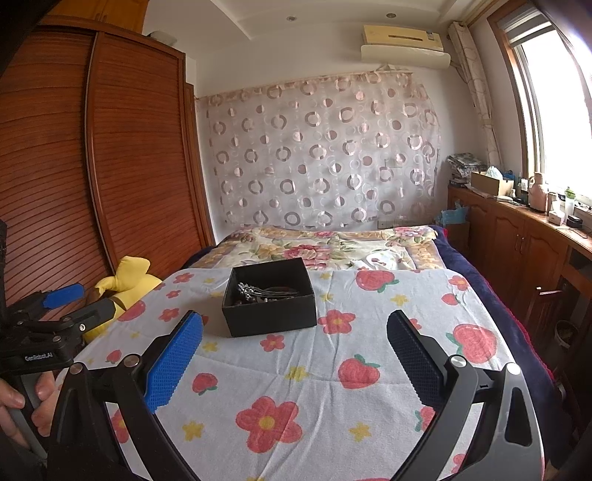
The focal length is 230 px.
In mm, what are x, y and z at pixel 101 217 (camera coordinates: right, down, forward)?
(-767, -129, 655)

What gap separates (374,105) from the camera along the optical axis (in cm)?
165.9

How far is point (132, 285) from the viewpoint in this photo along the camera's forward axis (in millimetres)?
637

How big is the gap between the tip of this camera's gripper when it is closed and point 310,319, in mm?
189

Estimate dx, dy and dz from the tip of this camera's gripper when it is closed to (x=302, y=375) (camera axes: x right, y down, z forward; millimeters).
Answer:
(7, 110, 108)

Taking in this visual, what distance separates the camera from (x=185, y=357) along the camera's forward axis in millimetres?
87

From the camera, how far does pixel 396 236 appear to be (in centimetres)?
126.3

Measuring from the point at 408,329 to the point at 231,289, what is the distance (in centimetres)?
30.5

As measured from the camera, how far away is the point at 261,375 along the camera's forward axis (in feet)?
0.789

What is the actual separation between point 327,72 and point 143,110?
1.645 m

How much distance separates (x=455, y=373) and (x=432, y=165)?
2.229 meters

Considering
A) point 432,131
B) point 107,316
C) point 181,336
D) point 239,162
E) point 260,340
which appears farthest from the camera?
point 239,162

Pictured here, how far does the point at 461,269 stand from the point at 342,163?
144.3 centimetres

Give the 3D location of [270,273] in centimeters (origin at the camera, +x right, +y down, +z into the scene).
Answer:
(-4.4, 4.3, 40.3)

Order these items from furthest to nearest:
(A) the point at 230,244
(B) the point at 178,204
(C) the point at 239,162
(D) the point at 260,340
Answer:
(C) the point at 239,162 > (A) the point at 230,244 > (B) the point at 178,204 > (D) the point at 260,340

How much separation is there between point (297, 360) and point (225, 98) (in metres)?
2.414

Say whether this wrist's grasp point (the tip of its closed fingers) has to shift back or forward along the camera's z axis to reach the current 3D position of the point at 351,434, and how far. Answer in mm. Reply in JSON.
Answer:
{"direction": "forward", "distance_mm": 27}

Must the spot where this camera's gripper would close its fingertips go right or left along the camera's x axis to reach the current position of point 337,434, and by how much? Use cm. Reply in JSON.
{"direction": "right", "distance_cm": 3.9}

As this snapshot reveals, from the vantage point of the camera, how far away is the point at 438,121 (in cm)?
157.4

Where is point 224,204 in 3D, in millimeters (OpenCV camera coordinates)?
(-737, -478, 2288)

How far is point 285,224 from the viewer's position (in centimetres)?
225.9

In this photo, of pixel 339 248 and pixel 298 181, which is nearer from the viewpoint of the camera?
pixel 339 248

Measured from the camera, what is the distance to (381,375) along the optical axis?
0.712 ft

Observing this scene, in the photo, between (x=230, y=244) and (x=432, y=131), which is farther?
(x=432, y=131)

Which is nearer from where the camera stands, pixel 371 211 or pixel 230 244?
pixel 230 244

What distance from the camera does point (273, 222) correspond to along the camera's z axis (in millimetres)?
2275

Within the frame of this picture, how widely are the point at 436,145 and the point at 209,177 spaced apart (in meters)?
2.285
